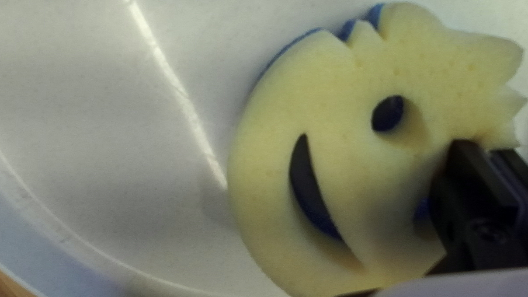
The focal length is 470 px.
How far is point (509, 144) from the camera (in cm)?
14.6
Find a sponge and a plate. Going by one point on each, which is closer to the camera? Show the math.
Sponge: at (352, 142), depth ~ 15.2 cm
Plate: at (72, 89), depth ~ 17.4 cm
Compare the depths: 15.2 < 17.4
Closer: sponge
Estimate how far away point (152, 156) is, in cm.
18.6
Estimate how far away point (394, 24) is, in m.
0.144
